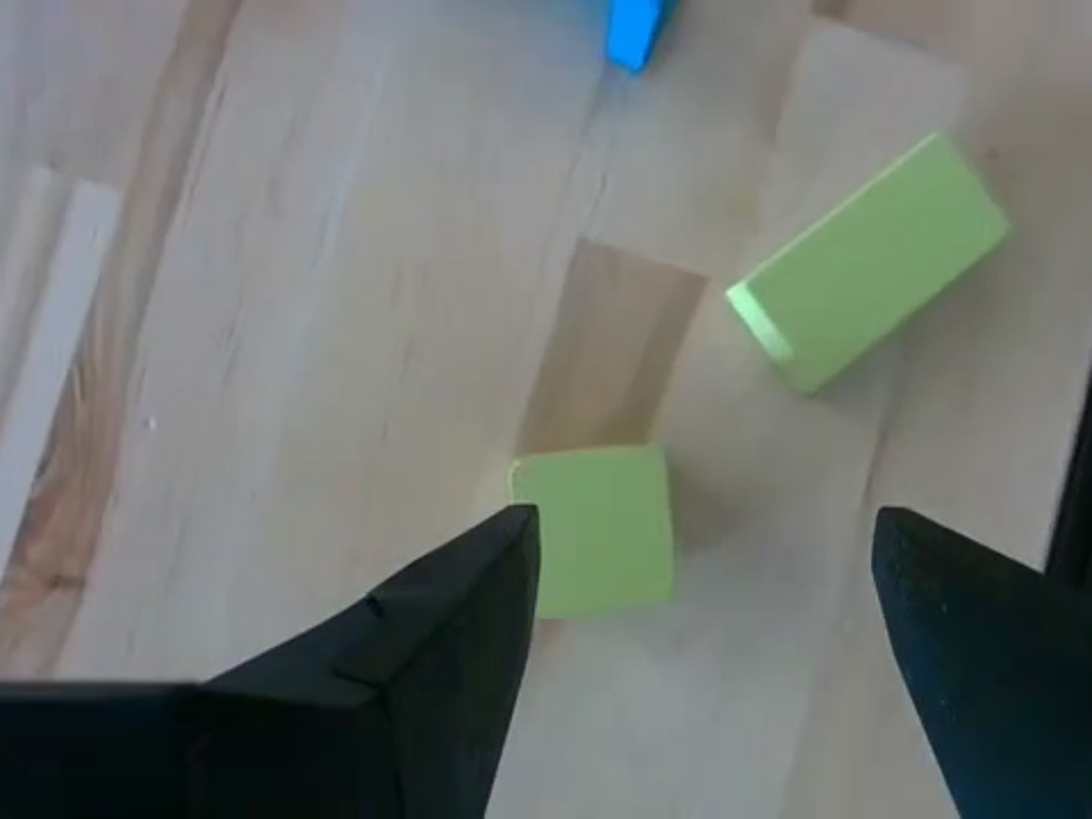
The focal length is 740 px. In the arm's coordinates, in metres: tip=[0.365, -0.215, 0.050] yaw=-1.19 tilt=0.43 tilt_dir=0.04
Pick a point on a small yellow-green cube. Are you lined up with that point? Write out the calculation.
Small yellow-green cube: pixel (597, 528)
Spot straight below the gripper: (679, 523)
Error right in the image ≈ -0.017 m
Error up in the image ≈ -0.001 m
Image right, in the arm's axes = (cos(yaw), sin(yaw)) = (cos(-1.19), sin(-1.19)) = (0.372, -0.928)
Image up, in the arm's axes = (-sin(yaw), cos(yaw)) = (0.928, 0.372)
Move = error right × image right + error up × image up = -0.017 × (0.372, -0.928) + (-0.001) × (0.928, 0.372) = (-0.007, 0.015) m
Goal = tip + move = (0.365, -0.215) + (-0.007, 0.015) = (0.358, -0.200) m
Length of the move = √((-0.007)² + 0.015²) = 0.017 m
Lined up (within 0.02 m)? 0.017 < 0.02, so yes
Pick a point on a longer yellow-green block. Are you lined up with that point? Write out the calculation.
Longer yellow-green block: pixel (870, 262)
Spot straight below the gripper: (679, 523)
Error right in the image ≈ 0.043 m
Error up in the image ≈ 0.055 m
Image right, in the arm's axes = (cos(yaw), sin(yaw)) = (cos(-1.19), sin(-1.19)) = (0.372, -0.928)
Image up, in the arm's axes = (-sin(yaw), cos(yaw)) = (0.928, 0.372)
Move = error right × image right + error up × image up = 0.043 × (0.372, -0.928) + 0.055 × (0.928, 0.372) = (0.067, -0.019) m
Goal = tip + move = (0.365, -0.215) + (0.067, -0.019) = (0.432, -0.234) m
Length of the move = √(0.067² + (-0.019)²) = 0.070 m
Lined up (within 0.02 m)? 0.070 ≥ 0.02, so no
